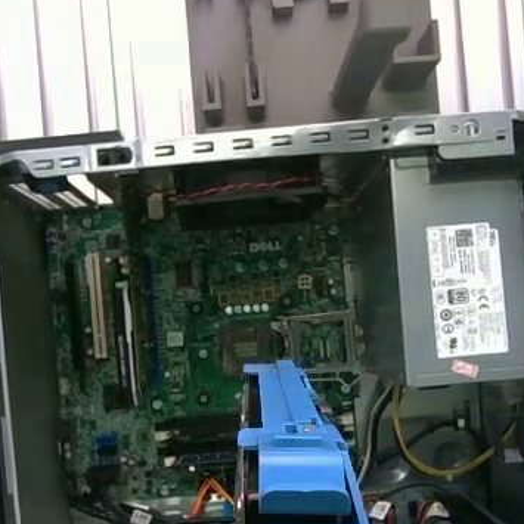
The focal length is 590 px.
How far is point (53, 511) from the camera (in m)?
0.44
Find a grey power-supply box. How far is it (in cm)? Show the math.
Pixel: (445, 287)
Opposite edges: (435, 174), (454, 383)
Apparent span = √((454 - 435)² + (383 - 174)²) = 210 px
True span ≈ 12.4 cm
Depth = focal length × true span / apparent span = 590 × 12.4 / 210 = 34.8 cm
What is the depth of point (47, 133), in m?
0.50
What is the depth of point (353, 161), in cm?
35.0
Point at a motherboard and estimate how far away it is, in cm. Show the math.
Pixel: (166, 306)
Opposite edges: (58, 357), (356, 338)
Apparent span = √((356 - 58)² + (357 - 338)²) = 299 px
True span ≈ 24.5 cm
Depth = focal length × true span / apparent span = 590 × 24.5 / 299 = 48.3 cm
